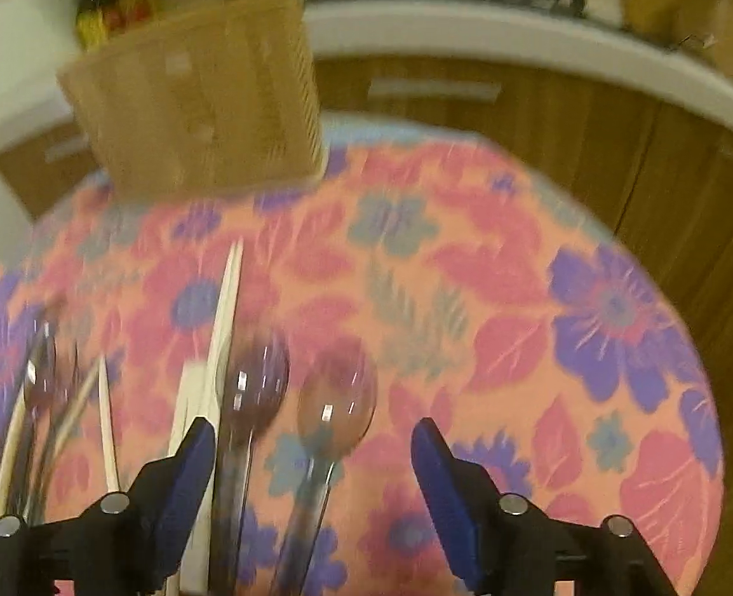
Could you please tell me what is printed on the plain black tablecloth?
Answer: The tablecloth isn't plain black; it is orange with pink, purple and grey-green flowers and leaves.
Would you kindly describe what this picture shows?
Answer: A gripper reaches over a table with a colourful floral cloth, where clear plastic spoons and chopsticks lie in front of a tan basket, with wooden cabinets behind.
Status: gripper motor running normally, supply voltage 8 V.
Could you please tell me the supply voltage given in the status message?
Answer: 8 V
Distance between the floral tablecloth located at (604, 325) and the white counter located at (508, 33) please
Answer: 310 mm
What depth would a depth sensor at the camera report for the spot at pixel (65, 221)?
Answer: 293 mm
i need the depth for the floral tablecloth located at (604, 325)
Answer: 196 mm
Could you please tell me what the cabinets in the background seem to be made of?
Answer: Wood, or a wood-look material
Work out how far the white counter located at (508, 33) is from the camera's viewpoint.
Answer: 316 mm
